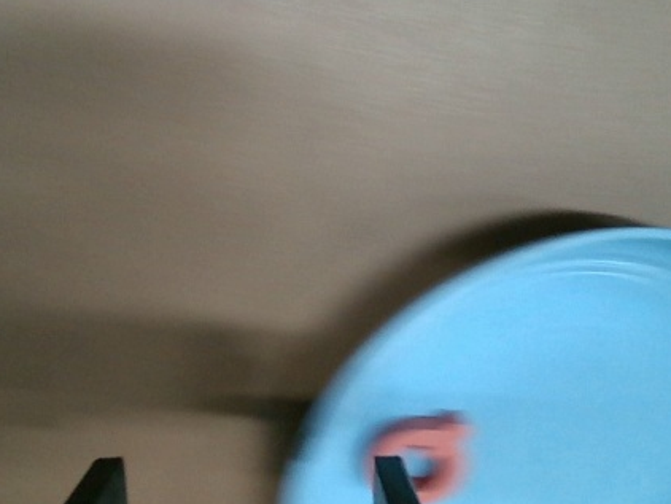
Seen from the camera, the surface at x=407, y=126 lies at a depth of 0.183 meters.
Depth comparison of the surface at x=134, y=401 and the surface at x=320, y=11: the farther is the surface at x=134, y=401.
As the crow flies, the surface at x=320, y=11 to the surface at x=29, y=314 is 0.123 meters.
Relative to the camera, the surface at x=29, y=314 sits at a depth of 0.179 meters.
